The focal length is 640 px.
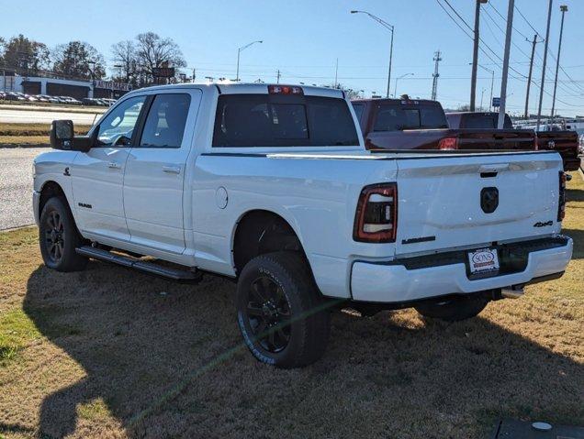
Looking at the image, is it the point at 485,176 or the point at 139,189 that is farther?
the point at 139,189

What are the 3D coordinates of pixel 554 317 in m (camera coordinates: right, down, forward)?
(2.26, 0.85, 5.48)

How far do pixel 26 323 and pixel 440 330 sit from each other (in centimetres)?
340

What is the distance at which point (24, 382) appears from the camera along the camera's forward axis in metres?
4.12

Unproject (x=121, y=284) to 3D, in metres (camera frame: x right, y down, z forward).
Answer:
(-1.73, 0.66, 6.48)

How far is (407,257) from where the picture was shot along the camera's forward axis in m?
3.82

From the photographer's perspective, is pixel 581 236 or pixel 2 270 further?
pixel 581 236

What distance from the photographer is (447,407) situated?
3.80 metres

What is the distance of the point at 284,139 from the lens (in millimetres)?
5546

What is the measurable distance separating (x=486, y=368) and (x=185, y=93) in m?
3.24

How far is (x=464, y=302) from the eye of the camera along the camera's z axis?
202 inches

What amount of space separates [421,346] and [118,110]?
11.8 feet

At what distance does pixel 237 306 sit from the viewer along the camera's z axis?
4.66 meters

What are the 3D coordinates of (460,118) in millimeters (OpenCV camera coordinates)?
(3815, -2287, 14417)

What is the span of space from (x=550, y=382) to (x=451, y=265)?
110 centimetres

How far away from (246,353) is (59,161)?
3320mm

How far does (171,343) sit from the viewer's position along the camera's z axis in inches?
192

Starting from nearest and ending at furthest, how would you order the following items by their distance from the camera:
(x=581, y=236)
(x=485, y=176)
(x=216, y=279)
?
(x=485, y=176) → (x=216, y=279) → (x=581, y=236)

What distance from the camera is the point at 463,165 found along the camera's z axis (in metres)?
3.97

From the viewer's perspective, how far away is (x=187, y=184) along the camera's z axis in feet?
16.2

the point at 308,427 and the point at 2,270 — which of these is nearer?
the point at 308,427

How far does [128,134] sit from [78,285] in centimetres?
166

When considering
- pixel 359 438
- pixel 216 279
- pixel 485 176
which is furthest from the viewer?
pixel 216 279
